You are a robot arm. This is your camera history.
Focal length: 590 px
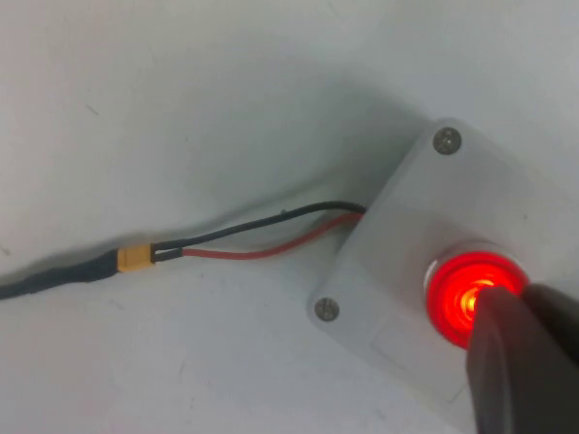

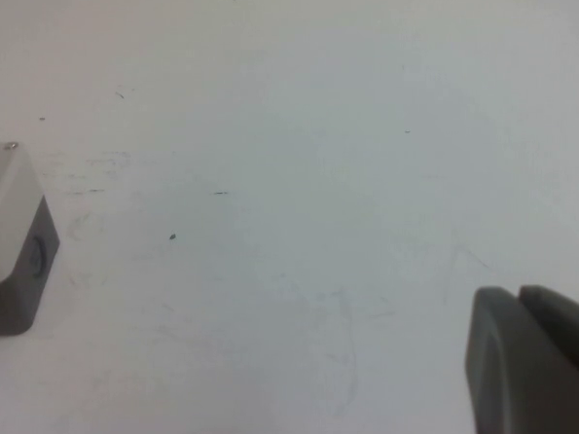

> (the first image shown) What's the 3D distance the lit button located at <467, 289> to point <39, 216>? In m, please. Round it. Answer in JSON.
{"answer_m": 0.19}
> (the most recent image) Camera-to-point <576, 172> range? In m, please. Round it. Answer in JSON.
{"answer_m": 0.37}
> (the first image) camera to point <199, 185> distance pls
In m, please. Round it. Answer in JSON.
{"answer_m": 0.25}
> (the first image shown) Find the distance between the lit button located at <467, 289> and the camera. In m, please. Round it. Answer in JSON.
{"answer_m": 0.15}
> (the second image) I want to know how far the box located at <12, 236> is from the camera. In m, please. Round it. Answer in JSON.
{"answer_m": 0.27}
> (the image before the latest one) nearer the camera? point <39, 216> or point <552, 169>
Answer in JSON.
{"answer": "point <552, 169>"}
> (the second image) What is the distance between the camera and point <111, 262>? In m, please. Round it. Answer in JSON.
{"answer_m": 0.32}
